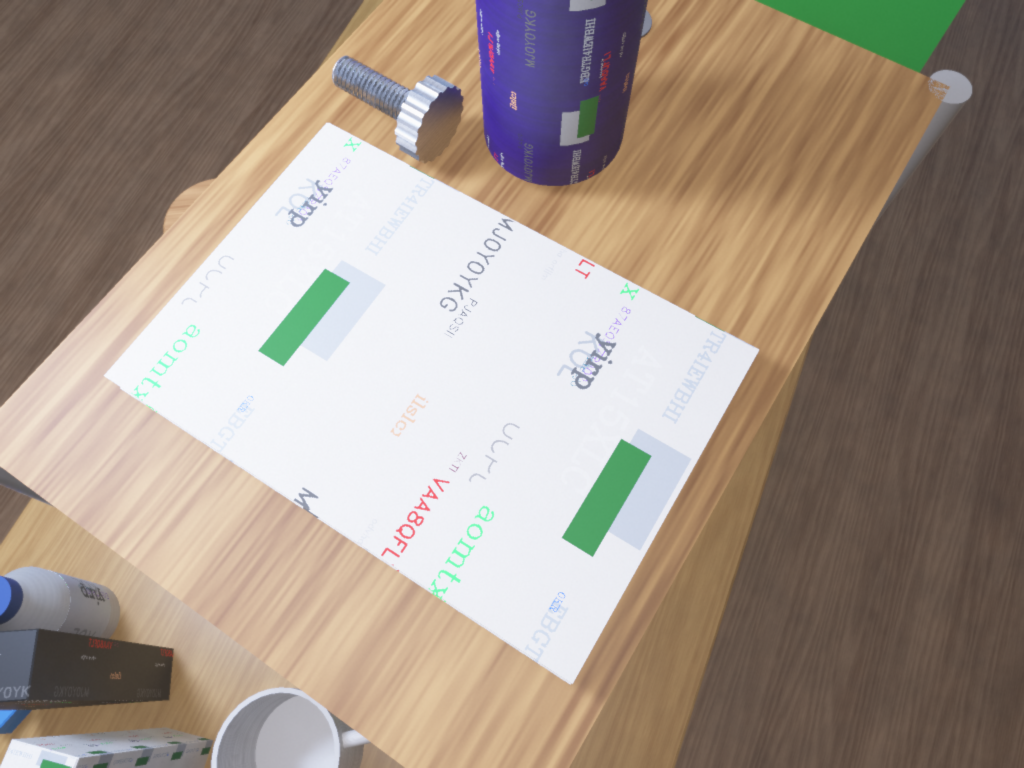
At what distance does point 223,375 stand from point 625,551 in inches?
7.04

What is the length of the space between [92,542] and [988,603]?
1204 millimetres

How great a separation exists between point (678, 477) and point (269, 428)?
165 mm

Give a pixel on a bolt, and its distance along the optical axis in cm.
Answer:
(414,109), 35.2 cm

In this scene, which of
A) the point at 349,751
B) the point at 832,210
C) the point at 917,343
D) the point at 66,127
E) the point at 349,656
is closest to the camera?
the point at 349,656

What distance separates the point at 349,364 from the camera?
1.079 ft

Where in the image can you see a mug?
(286, 734)

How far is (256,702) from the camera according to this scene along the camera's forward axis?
20.34 inches

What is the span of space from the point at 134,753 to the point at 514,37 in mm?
437

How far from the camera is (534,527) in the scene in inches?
11.91

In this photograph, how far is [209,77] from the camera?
5.164ft

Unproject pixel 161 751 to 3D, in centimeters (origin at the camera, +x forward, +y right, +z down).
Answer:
(48.9, -21.8, 22.8)

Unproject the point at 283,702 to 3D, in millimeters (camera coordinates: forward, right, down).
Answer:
(576, -167, 233)

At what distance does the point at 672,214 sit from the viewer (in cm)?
37.2

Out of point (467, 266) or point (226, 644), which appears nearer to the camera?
point (467, 266)

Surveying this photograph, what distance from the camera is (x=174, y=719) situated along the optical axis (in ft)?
1.891

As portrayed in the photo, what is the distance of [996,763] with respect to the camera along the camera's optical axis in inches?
43.31

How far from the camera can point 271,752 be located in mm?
564

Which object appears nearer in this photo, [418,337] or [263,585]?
[263,585]
